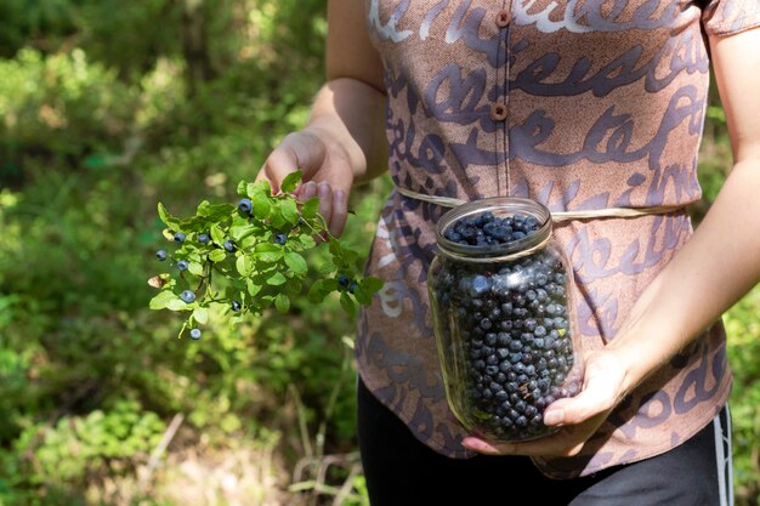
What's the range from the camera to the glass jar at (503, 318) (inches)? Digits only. 42.4
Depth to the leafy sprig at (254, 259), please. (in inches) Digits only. 44.2
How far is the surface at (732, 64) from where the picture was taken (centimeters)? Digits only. 111.6
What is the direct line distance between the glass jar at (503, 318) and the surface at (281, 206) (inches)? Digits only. 7.8
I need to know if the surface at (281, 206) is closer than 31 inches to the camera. no
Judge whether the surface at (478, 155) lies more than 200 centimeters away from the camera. no
